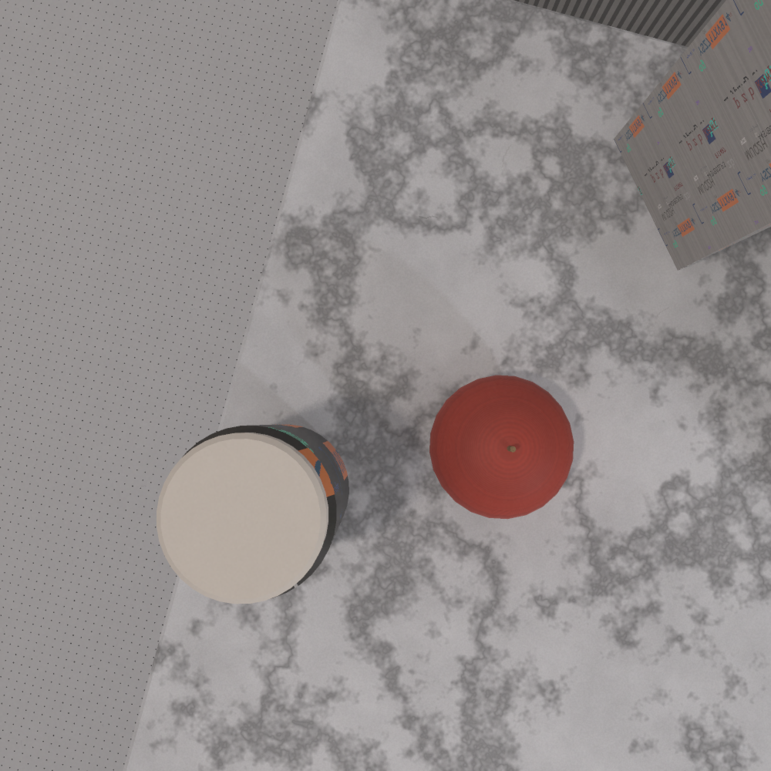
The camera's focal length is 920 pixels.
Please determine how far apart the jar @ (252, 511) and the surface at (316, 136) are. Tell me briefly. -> About 0.229 m.
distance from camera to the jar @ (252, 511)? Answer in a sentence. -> The camera is 0.320 m from the jar @ (252, 511).
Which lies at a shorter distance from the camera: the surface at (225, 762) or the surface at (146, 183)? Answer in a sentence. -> The surface at (225, 762) is nearer the lens.
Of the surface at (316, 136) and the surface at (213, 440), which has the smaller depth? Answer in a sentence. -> The surface at (213, 440) is in front.
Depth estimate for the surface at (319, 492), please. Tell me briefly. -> Close to 0.321 m.
